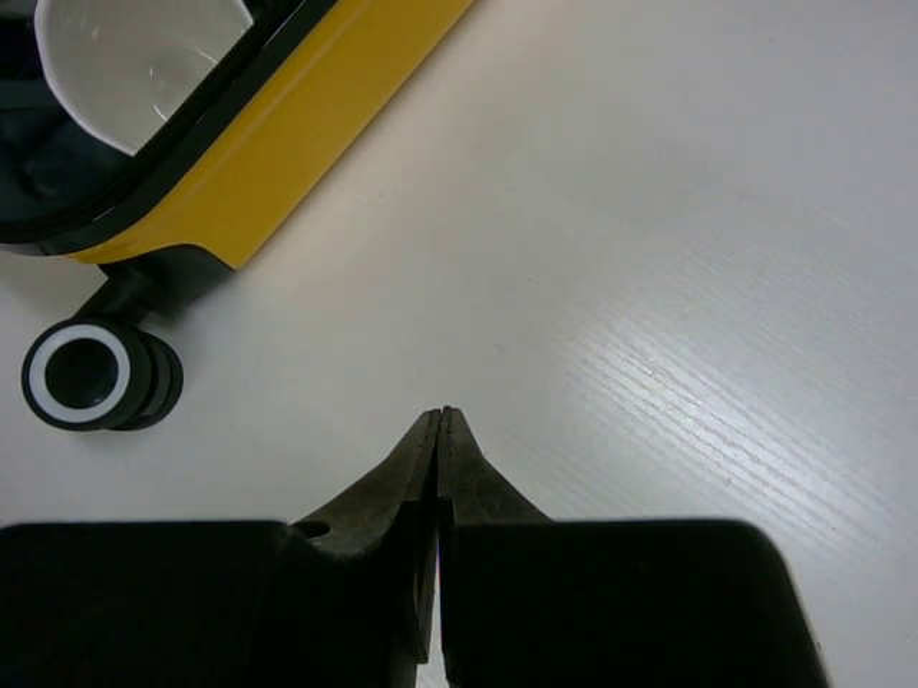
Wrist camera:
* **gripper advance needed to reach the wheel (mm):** 78
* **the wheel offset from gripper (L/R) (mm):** 165 left
